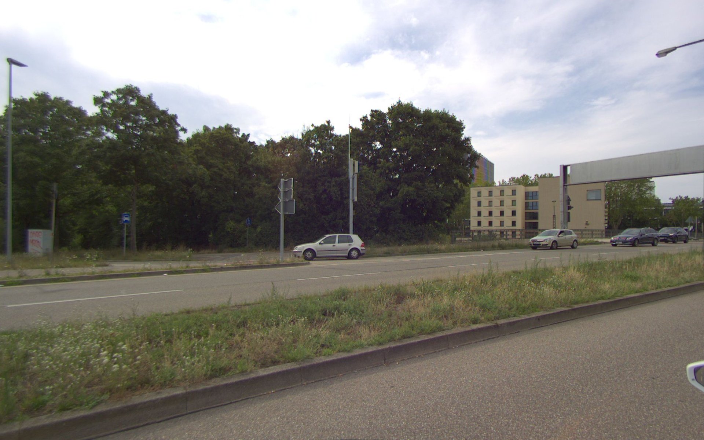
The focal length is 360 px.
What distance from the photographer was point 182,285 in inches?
333

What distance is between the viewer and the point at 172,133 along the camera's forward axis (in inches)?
1022

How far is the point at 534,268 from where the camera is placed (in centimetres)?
902

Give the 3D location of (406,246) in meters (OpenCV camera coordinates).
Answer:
(3.54, 1.58, 24.68)

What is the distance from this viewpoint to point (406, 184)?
29315 mm

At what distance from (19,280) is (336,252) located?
42.6 feet

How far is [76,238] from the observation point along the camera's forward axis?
67365 millimetres

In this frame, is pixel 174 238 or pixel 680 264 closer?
pixel 680 264

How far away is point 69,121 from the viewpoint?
29.0 meters

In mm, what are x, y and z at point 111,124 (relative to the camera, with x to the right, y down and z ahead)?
(-16334, -6362, 24239)

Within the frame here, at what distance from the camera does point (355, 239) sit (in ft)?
66.4

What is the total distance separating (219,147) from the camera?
32.1m

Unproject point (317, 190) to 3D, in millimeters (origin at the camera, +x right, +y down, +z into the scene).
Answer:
(-2928, -2450, 28230)

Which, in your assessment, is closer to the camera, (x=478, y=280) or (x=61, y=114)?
(x=478, y=280)

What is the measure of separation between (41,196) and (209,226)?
1388cm

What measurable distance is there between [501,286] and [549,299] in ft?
2.91

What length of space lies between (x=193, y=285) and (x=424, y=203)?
23036 millimetres

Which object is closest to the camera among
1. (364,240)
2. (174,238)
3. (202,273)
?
(202,273)

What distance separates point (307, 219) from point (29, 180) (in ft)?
72.3

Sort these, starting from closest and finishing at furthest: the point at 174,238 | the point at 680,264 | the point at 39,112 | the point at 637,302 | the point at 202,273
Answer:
the point at 637,302
the point at 202,273
the point at 680,264
the point at 39,112
the point at 174,238

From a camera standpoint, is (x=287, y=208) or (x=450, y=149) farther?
(x=450, y=149)

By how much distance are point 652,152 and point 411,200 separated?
18.5 m

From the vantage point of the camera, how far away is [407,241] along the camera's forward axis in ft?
97.1
